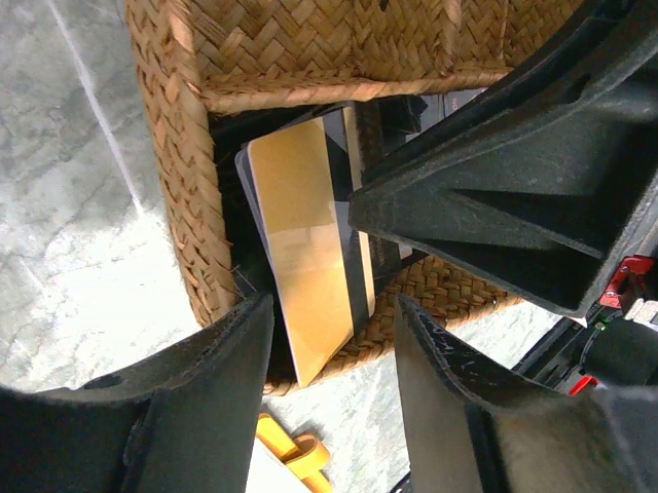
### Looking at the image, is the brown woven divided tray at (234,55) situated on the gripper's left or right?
left

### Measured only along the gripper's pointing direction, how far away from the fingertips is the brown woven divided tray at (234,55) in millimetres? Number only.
77

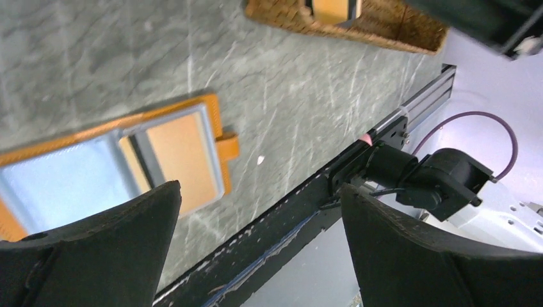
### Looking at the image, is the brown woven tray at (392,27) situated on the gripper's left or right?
right

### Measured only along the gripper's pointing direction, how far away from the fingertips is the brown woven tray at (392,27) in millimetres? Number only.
270

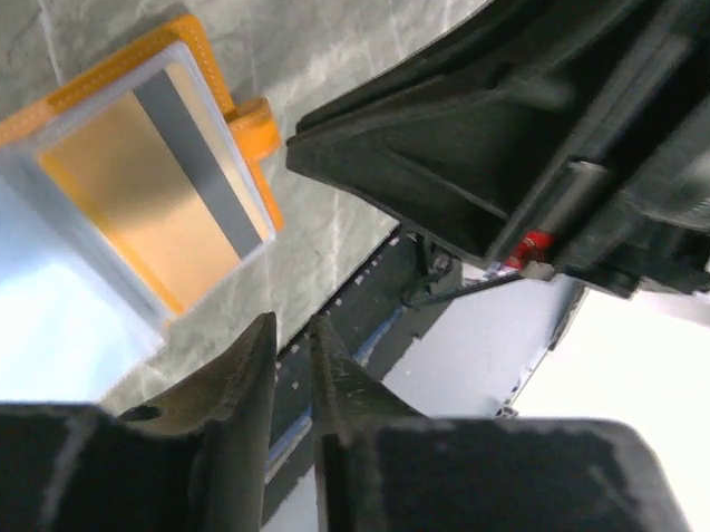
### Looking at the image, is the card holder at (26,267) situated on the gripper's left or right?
left

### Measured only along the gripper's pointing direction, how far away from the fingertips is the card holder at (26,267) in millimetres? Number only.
14

